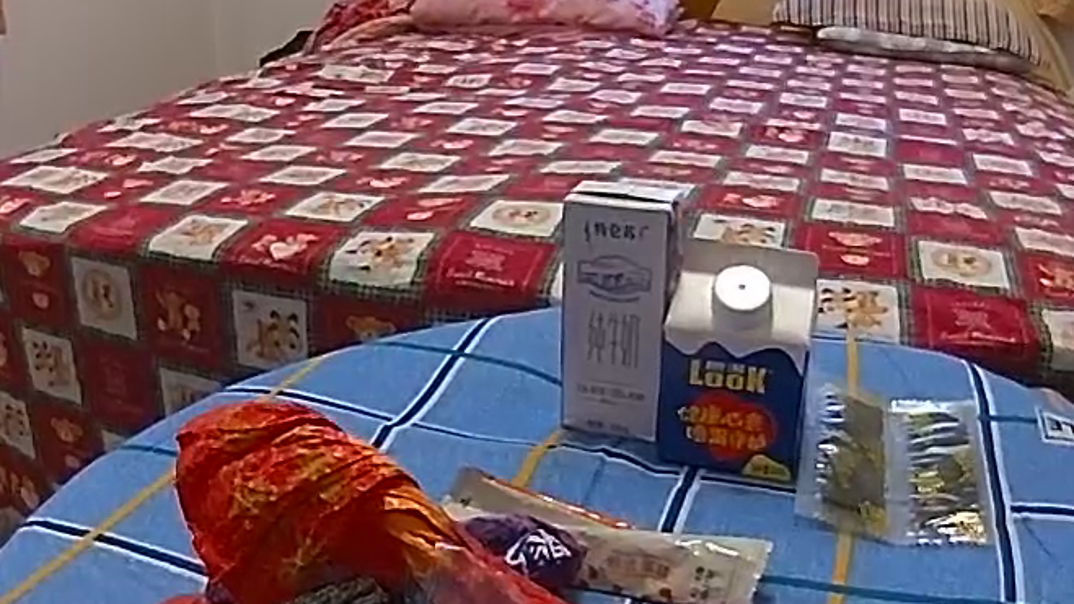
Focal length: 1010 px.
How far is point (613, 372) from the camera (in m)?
0.525
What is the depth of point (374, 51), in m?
2.023
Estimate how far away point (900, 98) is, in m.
1.577
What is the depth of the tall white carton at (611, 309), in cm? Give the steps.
Actual size ≈ 5.2 cm
Opposite edges: (563, 306), (664, 313)
Size in the image = √((664 − 563)² + (313 − 306)²) = 101 px
Distance from the camera = focal length × actual size / size in the image = 1010 × 5.2 / 101 = 52.0 cm
